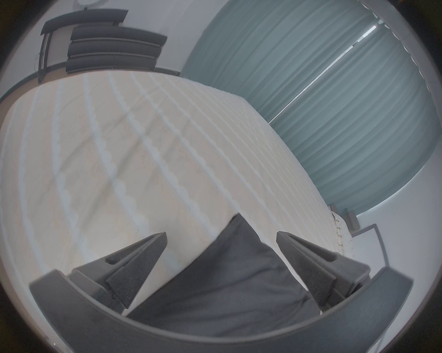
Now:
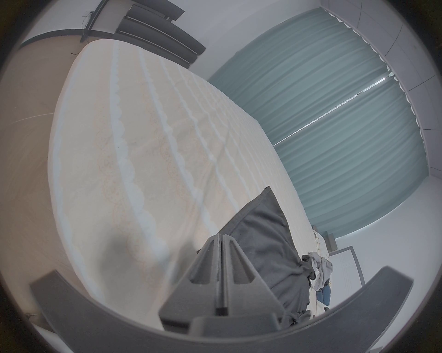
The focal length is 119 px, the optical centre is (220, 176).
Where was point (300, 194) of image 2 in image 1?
[312, 171]
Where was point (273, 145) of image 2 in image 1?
[270, 120]
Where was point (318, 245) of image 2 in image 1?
[338, 230]
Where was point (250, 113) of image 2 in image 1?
[236, 89]
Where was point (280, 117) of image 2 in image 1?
[271, 85]
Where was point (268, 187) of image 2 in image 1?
[238, 216]
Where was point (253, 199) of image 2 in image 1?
[181, 269]
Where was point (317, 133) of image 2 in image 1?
[319, 96]
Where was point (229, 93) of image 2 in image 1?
[209, 74]
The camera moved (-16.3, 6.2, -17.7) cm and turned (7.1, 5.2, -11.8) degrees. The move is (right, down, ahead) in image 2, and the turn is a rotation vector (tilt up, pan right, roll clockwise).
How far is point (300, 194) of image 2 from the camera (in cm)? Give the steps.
Same point in image 1: (312, 171)
Lens distortion: too large to triangulate
Estimated depth ≈ 143.6 cm
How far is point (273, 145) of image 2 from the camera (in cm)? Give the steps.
Same point in image 1: (270, 120)
Lens distortion: too large to triangulate
Estimated depth ≈ 150.6 cm
